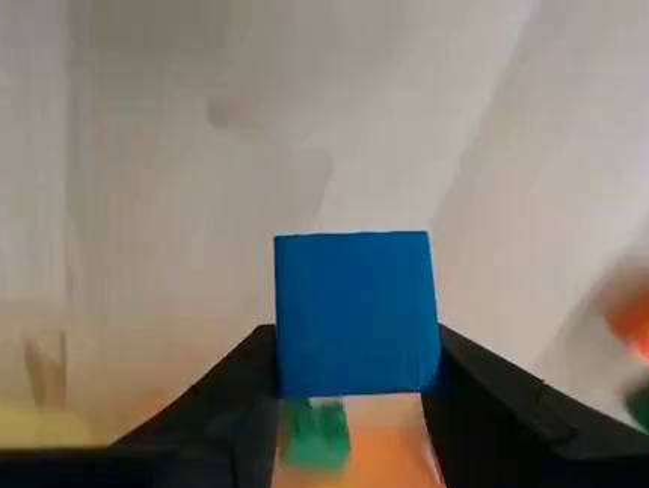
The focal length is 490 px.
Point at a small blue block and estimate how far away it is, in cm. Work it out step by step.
Position in the image: (356, 315)
Opposite edges: (354, 233), (361, 393)
Size in the image = sqrt((361 - 354)**2 + (393 - 233)**2) = 160 px
Real size ~ 2.8 cm
Distance from the camera = focal length * real size / size in the image = 490 * 2.8 / 160 = 8.6 cm
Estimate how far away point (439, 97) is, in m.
0.171
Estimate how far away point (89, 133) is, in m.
0.170
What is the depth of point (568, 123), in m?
0.180
